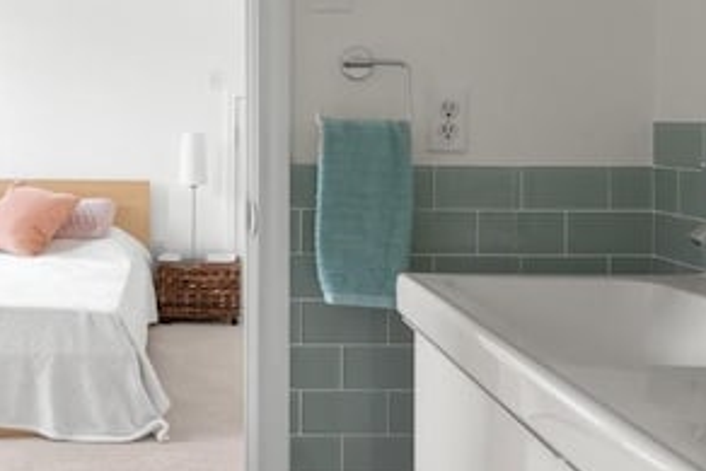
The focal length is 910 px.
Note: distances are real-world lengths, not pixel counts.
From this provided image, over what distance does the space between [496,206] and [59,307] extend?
6.79 feet

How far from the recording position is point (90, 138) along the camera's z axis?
5414 mm

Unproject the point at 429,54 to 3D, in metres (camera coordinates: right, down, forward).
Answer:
(0.14, -0.34, 1.72)

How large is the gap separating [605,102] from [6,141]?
14.4 ft

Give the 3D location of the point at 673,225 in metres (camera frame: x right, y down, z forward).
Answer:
(0.56, -0.03, 1.76)

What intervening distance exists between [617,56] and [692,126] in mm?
194

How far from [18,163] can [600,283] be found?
4.56 m

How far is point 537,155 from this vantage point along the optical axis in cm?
179

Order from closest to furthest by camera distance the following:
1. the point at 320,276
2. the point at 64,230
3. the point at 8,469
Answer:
the point at 320,276, the point at 8,469, the point at 64,230

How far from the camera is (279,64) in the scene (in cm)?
165

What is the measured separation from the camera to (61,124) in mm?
5364

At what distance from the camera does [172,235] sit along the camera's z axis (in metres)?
5.59

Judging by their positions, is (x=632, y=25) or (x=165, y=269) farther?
(x=165, y=269)

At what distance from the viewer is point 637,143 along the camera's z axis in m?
1.81

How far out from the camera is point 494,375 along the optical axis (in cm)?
103

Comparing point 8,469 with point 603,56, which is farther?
point 8,469

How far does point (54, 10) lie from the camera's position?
525cm

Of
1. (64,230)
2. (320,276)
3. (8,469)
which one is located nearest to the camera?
(320,276)

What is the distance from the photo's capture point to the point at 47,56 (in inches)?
208

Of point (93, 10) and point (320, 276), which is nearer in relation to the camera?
point (320, 276)

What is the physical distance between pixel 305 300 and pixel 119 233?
3.75 meters

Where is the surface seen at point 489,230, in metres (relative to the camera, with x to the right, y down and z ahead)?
(0.25, -0.01, 1.78)

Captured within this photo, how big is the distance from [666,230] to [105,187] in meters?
4.16
